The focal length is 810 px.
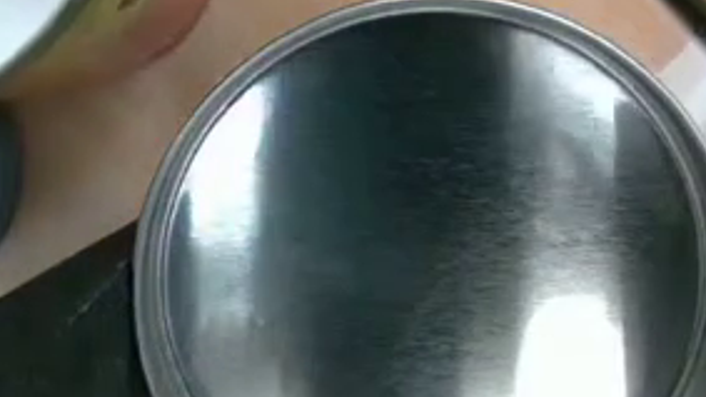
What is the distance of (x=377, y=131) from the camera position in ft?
0.31

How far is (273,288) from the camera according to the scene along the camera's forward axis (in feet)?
0.31

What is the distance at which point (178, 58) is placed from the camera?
20.1cm

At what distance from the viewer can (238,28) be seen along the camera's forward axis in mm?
200

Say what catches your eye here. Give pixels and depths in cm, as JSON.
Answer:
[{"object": "silver-topped can", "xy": [435, 278], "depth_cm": 9.6}]

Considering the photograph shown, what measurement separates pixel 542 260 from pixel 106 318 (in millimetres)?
49

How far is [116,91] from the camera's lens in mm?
201

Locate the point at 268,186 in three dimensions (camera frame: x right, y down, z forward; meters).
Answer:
(-0.010, -0.002, 0.095)

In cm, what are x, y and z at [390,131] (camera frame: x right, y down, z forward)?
(0.4, -0.8, 9.5)

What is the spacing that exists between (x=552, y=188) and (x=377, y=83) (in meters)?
0.02

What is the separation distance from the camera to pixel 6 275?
20.8cm

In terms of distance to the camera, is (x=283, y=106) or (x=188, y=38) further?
(x=188, y=38)

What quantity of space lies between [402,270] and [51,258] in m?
0.14

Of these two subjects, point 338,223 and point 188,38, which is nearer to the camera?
point 338,223

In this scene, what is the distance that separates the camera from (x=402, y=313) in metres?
0.10

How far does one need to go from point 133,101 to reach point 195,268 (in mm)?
117

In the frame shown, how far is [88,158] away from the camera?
8.02 inches
